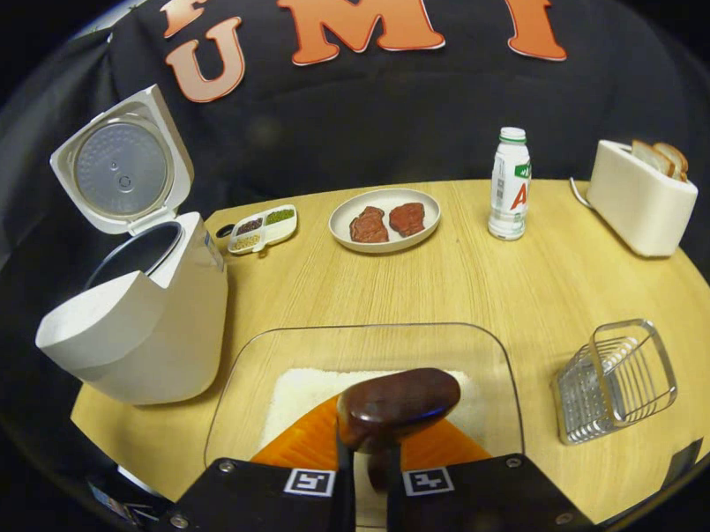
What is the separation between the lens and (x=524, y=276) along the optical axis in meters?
0.338

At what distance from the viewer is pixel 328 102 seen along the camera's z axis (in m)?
0.591

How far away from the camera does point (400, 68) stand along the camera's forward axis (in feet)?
1.614

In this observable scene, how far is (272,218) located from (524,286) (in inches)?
21.66

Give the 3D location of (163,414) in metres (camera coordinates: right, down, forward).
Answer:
(-0.275, 0.235, 0.279)

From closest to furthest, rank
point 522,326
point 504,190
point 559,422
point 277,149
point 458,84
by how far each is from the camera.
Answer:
point 559,422 < point 522,326 < point 504,190 < point 458,84 < point 277,149

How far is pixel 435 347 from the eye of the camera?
0.290 metres

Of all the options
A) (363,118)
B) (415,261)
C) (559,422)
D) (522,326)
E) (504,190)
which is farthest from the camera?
(363,118)

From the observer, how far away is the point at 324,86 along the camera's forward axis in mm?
557

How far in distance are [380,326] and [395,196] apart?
1.132ft

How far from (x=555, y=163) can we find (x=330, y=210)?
24.08 inches

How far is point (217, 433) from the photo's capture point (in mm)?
247

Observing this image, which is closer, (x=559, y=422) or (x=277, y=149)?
(x=559, y=422)

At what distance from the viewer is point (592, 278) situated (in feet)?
0.966

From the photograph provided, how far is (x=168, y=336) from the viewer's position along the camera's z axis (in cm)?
24.6

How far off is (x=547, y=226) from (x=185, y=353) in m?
0.579

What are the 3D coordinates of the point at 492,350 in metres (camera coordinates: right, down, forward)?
(0.147, 0.102, 0.267)

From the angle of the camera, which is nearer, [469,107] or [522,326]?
[522,326]

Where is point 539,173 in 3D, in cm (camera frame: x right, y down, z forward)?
(49.1, -28.8, 60.7)

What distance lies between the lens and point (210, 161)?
763mm

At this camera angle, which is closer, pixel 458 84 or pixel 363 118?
pixel 458 84

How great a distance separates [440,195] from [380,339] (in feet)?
1.335

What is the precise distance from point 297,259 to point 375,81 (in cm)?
50.0
